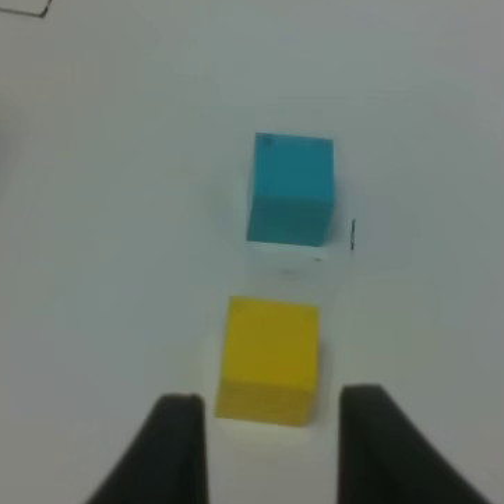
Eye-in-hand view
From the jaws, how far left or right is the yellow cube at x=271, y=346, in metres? 0.014 metres right
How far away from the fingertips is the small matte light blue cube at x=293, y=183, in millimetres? About 297 millimetres
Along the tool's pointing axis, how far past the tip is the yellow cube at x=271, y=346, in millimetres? About 212 millimetres
